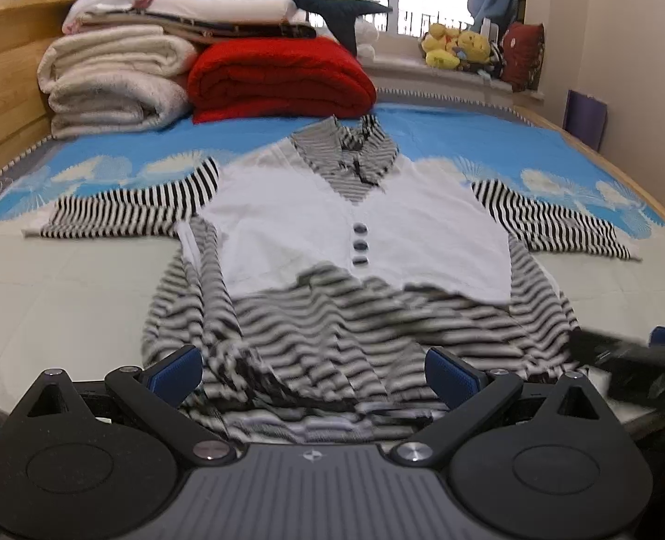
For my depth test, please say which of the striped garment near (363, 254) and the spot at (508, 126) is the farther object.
spot at (508, 126)
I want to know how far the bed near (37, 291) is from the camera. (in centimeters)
37.3
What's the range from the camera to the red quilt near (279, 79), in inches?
35.7
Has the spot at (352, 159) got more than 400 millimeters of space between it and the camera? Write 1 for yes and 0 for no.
1
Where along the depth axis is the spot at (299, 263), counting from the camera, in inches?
17.4
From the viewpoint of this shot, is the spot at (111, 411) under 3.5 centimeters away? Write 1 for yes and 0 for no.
0
